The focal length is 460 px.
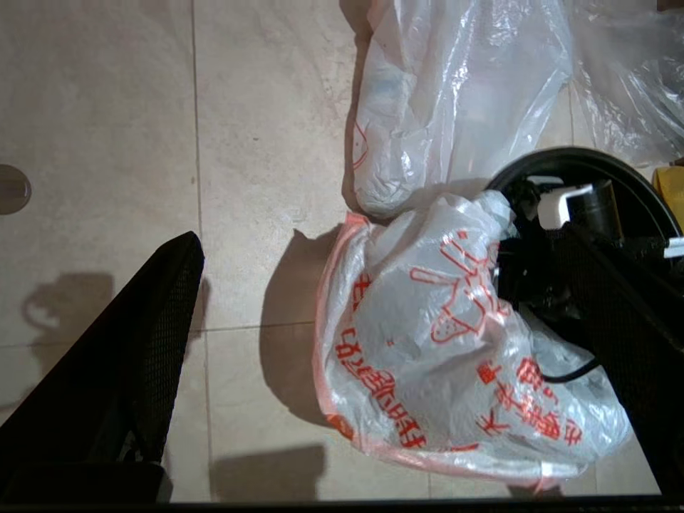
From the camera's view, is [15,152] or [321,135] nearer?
[15,152]

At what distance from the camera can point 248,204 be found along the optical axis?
620 mm

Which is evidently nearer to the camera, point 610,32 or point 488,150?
point 488,150

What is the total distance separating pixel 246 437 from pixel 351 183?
0.375 meters

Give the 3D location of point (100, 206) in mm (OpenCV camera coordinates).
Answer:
(-296, -60, 564)

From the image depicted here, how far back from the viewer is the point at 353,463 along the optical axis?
2.110 ft

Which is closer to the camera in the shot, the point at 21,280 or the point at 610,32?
the point at 21,280

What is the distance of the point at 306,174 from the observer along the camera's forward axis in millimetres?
646

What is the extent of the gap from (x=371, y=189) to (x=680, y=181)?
22.36 inches

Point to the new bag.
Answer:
(452, 356)

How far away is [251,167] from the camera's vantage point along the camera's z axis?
62.3cm

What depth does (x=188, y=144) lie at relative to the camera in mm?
600

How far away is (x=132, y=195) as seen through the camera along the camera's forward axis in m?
0.576

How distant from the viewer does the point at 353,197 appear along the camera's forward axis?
66.4 cm

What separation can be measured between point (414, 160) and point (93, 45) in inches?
16.69

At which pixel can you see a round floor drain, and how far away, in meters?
[1, 189], 0.531 meters

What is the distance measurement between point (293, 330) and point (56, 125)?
1.277 ft

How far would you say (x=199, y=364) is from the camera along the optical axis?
0.589m

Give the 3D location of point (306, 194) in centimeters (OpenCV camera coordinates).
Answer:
(-4.9, -8.5, 64.4)
